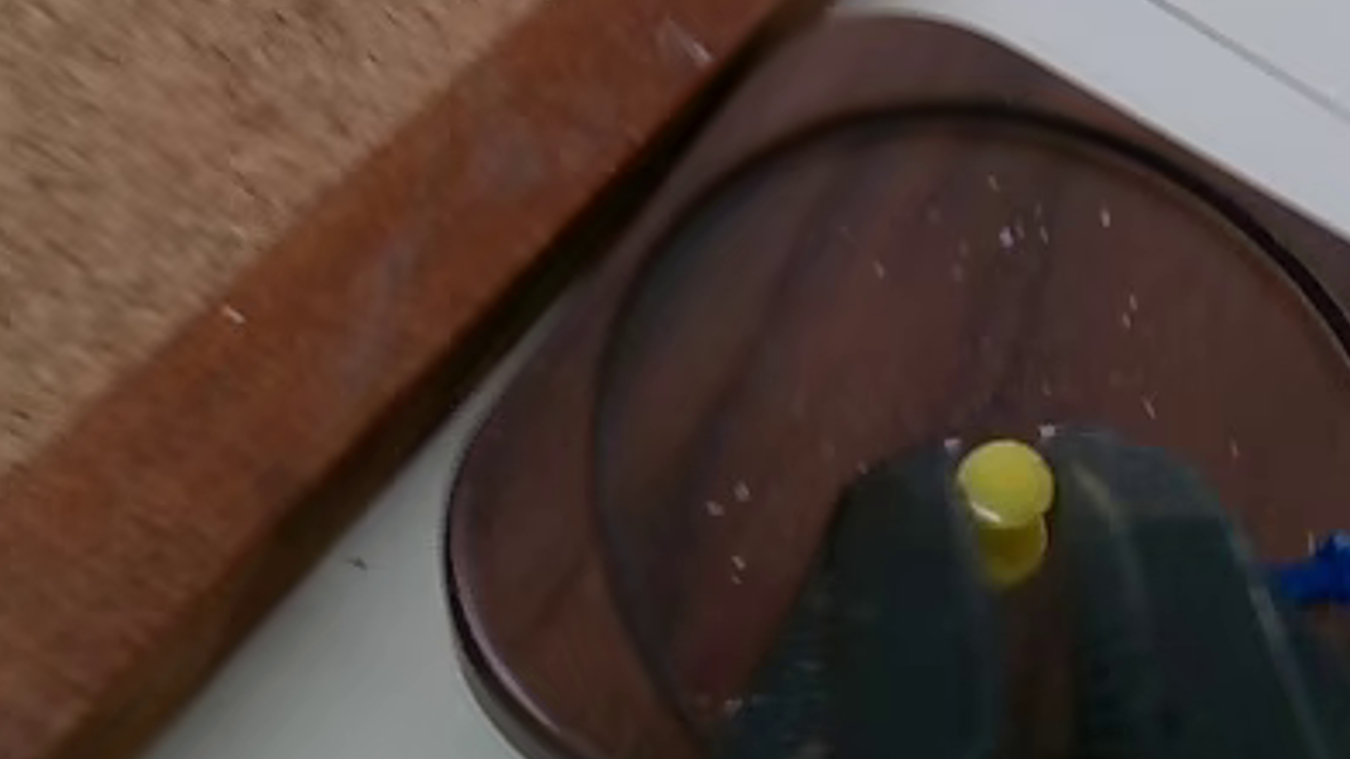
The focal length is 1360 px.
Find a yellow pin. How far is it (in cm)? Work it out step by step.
Position in the image: (1001, 492)
Opposite edges: (991, 440), (1037, 573)
Size in the image = √((1037 - 991)² + (573 - 440)²) = 141 px
Actual size ≈ 1.0 cm
Depth = focal length × actual size / size in the image = 1360 × 1.0 / 141 = 9.6 cm
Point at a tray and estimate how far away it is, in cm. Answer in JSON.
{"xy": [826, 321], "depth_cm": 13.0}
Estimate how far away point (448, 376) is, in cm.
12.0
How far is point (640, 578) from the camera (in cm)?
11.3
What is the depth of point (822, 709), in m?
0.069
